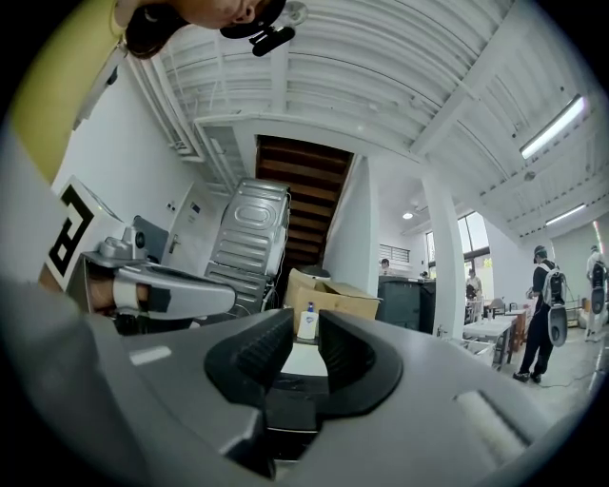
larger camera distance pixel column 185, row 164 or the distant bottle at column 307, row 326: pixel column 185, row 164
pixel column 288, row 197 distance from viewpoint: 1.36 m
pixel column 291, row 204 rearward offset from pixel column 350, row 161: 0.50 m
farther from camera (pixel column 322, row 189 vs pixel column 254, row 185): pixel column 322, row 189
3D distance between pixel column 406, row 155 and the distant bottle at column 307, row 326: 1.95 m
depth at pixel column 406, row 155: 1.32 m
